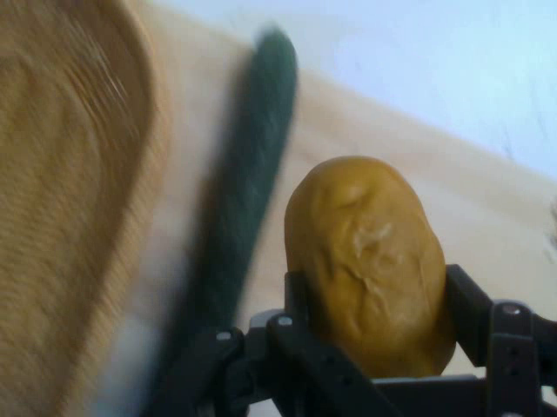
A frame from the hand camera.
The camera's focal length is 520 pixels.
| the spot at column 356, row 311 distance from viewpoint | 5.9 inches |
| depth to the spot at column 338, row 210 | 6.3 inches |
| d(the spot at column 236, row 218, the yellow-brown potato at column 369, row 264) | 6.8 inches |
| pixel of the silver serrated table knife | no silver serrated table knife in this image |
